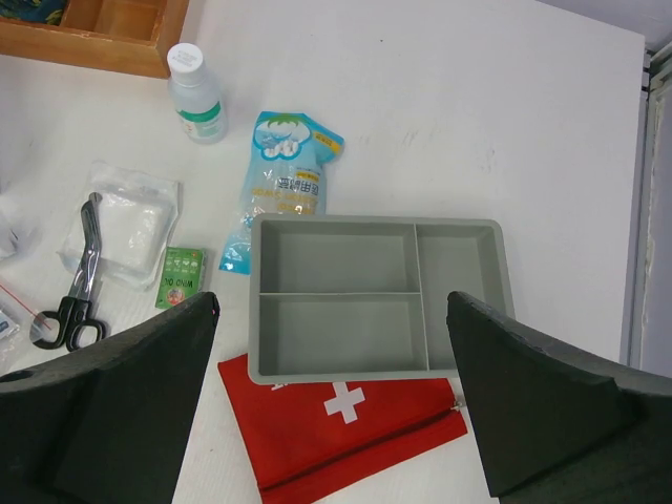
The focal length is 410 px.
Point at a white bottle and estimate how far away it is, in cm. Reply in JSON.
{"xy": [192, 86], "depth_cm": 34.2}
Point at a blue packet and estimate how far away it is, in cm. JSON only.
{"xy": [286, 181], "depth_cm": 39.9}
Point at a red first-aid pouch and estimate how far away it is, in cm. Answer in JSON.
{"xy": [316, 438], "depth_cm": 35.0}
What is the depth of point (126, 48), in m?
0.391
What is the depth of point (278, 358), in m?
0.365
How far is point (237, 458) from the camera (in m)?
0.350
